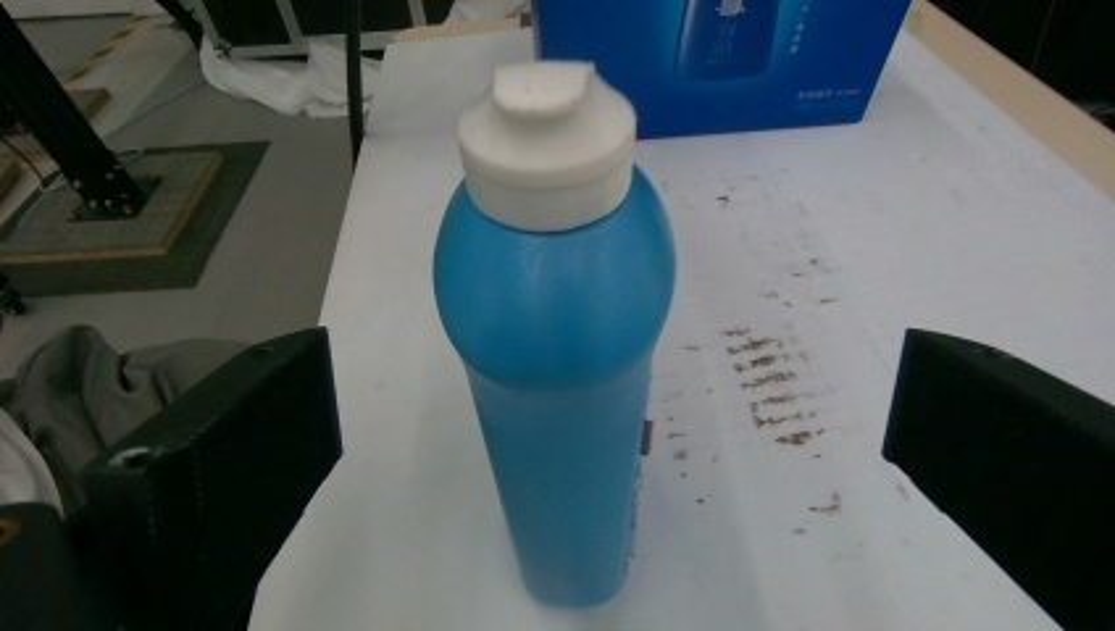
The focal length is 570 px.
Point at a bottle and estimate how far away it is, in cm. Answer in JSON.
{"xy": [556, 243], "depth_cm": 10.3}
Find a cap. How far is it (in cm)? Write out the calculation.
Location: (548, 135)
Edges: (461, 145), (632, 145)
Span in pixels = 632 - 461 = 171 px
Actual span ≈ 3.0 cm
Distance = focal length × actual span / span in pixels = 570 × 3.0 / 171 = 10.0 cm
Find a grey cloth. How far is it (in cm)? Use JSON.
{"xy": [82, 393], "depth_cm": 39.0}
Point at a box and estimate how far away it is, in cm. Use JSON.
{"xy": [721, 64], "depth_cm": 39.3}
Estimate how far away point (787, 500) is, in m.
0.244
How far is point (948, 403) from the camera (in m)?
0.081
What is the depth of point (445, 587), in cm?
22.7
